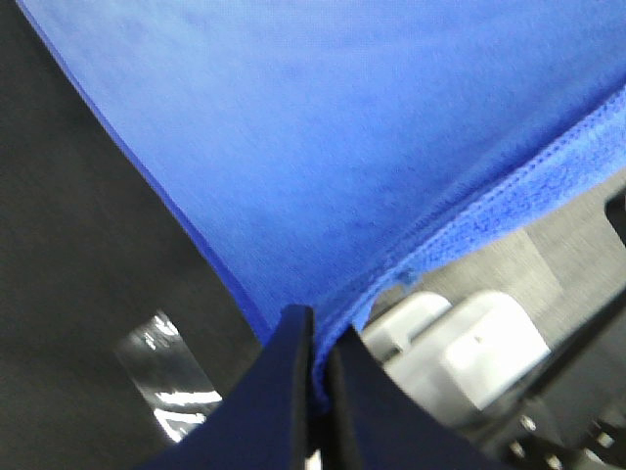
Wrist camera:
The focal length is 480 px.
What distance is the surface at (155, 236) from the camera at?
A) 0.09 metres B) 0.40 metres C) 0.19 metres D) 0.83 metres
B) 0.40 metres
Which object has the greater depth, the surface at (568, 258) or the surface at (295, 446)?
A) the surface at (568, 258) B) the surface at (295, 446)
A) the surface at (568, 258)
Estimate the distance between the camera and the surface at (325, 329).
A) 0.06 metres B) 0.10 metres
B) 0.10 metres
